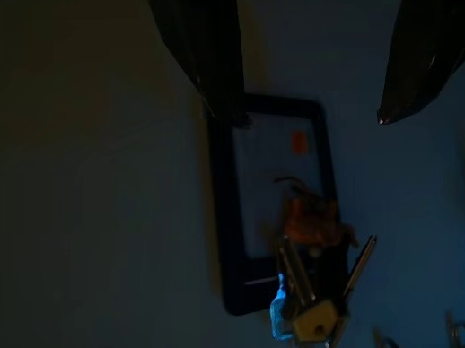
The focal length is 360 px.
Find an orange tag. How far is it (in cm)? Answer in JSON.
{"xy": [299, 142], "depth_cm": 17.1}
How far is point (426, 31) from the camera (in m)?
0.072
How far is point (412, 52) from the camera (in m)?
0.081
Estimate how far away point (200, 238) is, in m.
0.143
